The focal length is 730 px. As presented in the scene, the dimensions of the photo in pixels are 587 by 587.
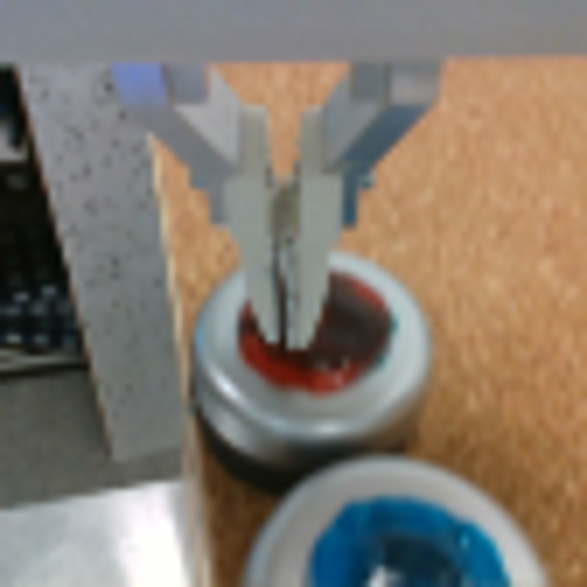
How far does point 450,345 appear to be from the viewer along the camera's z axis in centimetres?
24.9

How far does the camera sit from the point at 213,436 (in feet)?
0.677

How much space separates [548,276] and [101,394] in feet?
4.135

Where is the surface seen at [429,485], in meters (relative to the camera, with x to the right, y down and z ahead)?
(0.030, 0.045, 0.173)

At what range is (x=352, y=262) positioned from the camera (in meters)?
0.220

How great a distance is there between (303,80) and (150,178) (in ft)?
2.607

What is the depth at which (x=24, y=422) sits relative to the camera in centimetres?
164.7

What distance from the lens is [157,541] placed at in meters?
0.629

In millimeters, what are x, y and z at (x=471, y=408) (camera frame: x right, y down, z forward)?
(54, 36, 232)

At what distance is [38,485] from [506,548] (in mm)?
1550

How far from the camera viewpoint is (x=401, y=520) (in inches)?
6.32

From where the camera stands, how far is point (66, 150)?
3.381ft

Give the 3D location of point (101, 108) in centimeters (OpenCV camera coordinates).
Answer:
(-27.2, -25.4, 100.5)

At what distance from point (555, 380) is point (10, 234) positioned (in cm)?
177.5

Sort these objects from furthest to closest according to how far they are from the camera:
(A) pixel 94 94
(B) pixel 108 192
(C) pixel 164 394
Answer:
(C) pixel 164 394 > (B) pixel 108 192 > (A) pixel 94 94

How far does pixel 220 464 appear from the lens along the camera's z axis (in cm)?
21.3

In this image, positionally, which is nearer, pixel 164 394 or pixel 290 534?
pixel 290 534

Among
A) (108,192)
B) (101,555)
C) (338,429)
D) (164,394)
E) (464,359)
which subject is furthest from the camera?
(164,394)

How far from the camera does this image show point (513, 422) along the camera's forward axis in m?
0.229

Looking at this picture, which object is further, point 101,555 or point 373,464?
point 101,555

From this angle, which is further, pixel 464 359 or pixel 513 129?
pixel 513 129

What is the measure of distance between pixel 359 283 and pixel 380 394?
0.036 metres

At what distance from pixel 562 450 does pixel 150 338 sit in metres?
1.189
